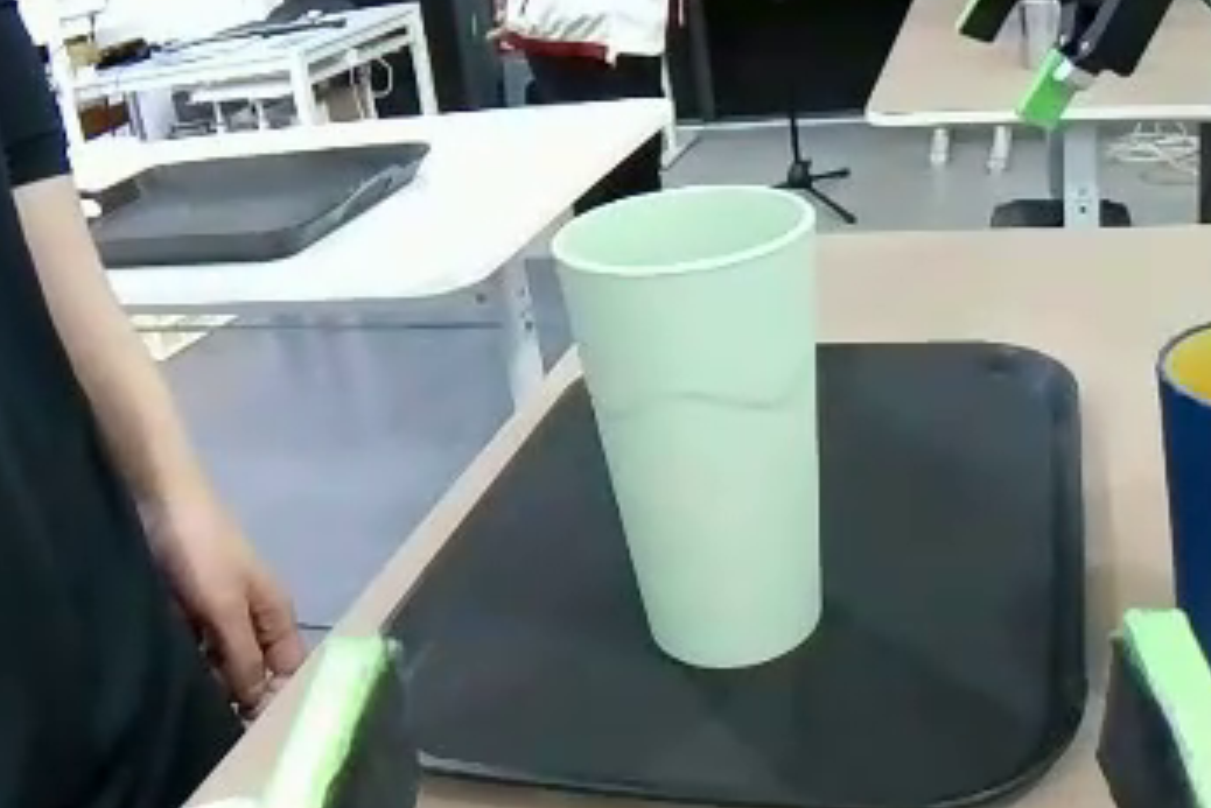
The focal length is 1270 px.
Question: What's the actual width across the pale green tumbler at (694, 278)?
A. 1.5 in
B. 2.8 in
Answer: B.

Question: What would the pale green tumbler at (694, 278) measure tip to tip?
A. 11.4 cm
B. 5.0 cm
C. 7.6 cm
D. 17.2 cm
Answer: D.

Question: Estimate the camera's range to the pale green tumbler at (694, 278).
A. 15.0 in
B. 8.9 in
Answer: A.

